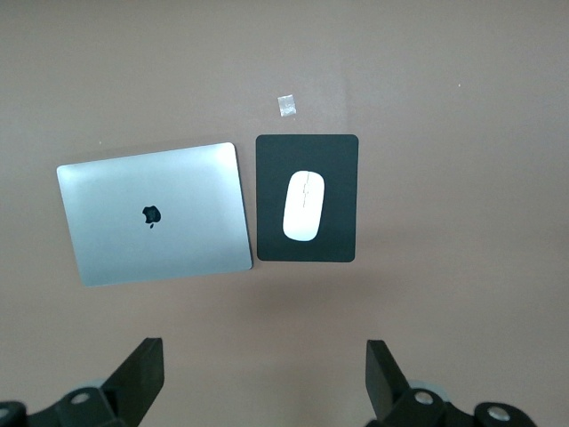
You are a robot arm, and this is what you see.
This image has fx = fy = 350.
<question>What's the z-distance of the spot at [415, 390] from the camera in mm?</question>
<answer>approx. 114 mm</answer>
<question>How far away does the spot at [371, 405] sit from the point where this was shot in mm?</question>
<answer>approx. 611 mm</answer>
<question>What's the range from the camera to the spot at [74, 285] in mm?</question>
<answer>approx. 609 mm</answer>
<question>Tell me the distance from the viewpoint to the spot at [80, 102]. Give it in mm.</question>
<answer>approx. 558 mm</answer>
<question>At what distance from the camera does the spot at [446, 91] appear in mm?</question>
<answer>approx. 523 mm</answer>
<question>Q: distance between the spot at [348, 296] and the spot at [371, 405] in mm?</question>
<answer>approx. 209 mm</answer>
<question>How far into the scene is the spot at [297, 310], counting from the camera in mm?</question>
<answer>approx. 592 mm</answer>
